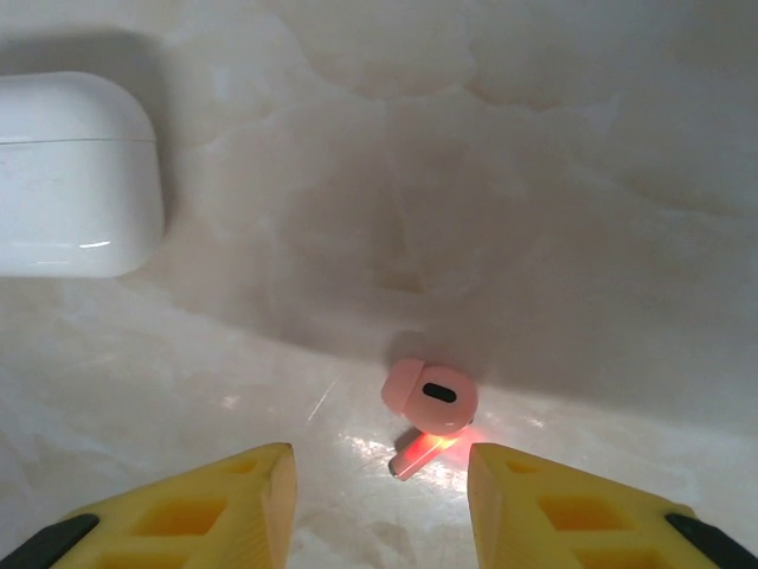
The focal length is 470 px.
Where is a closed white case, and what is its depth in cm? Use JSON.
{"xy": [71, 172], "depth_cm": 9.5}
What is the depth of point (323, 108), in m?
0.102
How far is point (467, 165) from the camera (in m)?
0.100
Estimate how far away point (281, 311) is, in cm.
11.6
